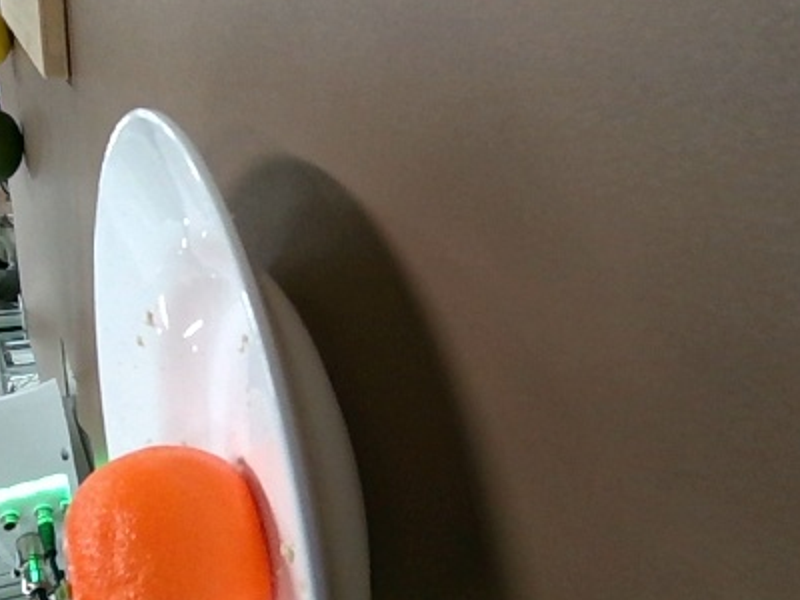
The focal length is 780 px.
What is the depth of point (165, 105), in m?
0.313
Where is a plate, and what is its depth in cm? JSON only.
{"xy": [169, 299], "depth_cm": 26.9}
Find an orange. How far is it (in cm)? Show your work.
Location: (169, 567)
Edge pixels: (69, 582), (276, 549)
Apparent span = √((276 − 69)² + (582 − 549)²) = 210 px
Actual span ≈ 6.0 cm
Depth = focal length × actual span / apparent span = 780 × 6.0 / 210 = 22.3 cm
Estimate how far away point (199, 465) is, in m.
0.233
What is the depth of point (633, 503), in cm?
11.0
